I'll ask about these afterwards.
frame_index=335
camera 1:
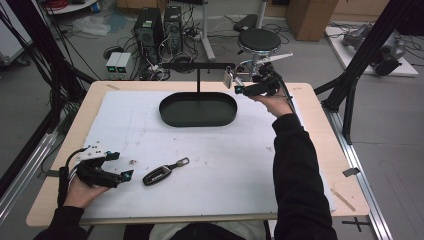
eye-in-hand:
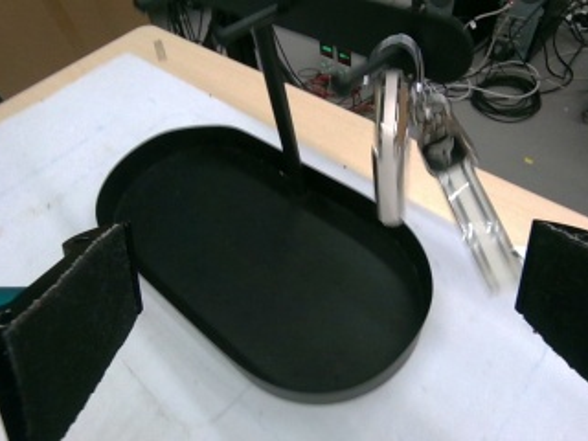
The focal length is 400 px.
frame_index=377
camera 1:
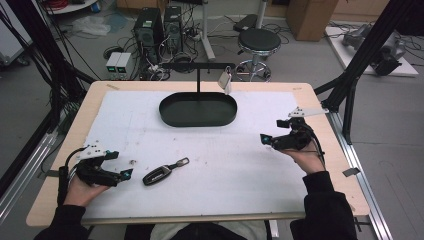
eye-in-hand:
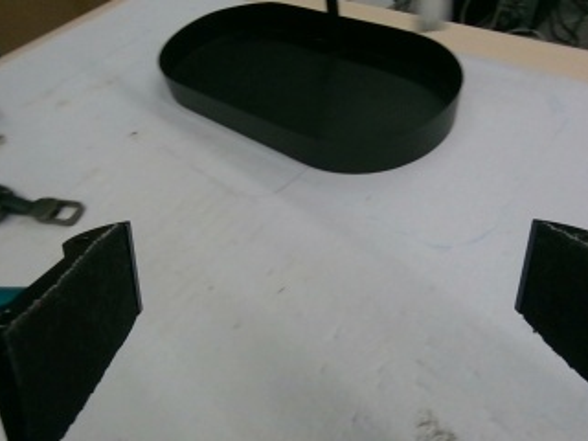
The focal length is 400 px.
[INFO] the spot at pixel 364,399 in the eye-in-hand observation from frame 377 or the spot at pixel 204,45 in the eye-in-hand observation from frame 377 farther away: The spot at pixel 204,45 in the eye-in-hand observation from frame 377
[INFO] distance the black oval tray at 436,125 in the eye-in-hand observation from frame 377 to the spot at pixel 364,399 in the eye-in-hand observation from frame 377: 7 in
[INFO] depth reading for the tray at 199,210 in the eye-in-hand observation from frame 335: 14 in
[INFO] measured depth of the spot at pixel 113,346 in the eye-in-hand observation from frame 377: 3 in
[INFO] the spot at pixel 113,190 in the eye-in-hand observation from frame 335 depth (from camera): 14 in
